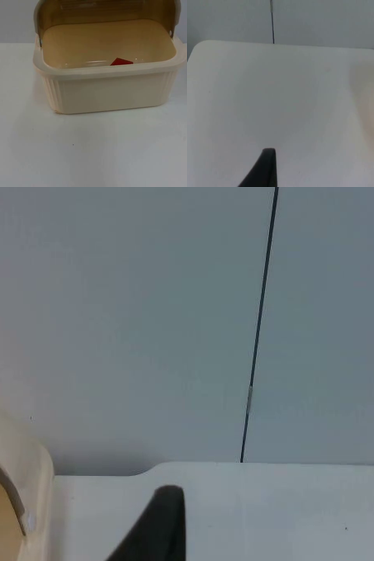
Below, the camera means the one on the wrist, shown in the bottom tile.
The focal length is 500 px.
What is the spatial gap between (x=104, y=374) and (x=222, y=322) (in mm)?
167

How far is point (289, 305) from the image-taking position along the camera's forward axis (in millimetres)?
581

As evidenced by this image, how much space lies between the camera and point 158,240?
1.743ft

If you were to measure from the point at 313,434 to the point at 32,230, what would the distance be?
0.451 m

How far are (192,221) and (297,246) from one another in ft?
0.377

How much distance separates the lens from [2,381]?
653 mm

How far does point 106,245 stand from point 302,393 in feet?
1.033

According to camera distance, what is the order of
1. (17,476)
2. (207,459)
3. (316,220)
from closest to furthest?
(17,476)
(316,220)
(207,459)

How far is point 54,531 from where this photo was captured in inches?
25.61

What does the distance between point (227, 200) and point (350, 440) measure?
0.397 meters

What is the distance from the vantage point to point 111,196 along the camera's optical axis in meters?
0.503

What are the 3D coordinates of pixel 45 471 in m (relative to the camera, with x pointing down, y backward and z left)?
(0.105, -0.549, 0.152)

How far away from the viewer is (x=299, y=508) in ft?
2.247

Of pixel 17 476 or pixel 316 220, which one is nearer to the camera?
pixel 17 476

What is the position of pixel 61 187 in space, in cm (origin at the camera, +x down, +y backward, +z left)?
(-17.9, -50.0, 12.1)

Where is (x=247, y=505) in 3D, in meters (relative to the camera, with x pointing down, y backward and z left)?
(0.182, -0.689, -0.084)

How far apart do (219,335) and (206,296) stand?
56 millimetres

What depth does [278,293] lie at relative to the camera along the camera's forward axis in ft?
1.869

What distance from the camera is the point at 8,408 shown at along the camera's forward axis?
68.1 cm

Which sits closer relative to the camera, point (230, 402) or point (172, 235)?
point (172, 235)

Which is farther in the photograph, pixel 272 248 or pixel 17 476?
pixel 272 248

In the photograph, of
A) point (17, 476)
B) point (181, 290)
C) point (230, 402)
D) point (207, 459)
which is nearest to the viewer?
point (17, 476)

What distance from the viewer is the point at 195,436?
0.717 meters
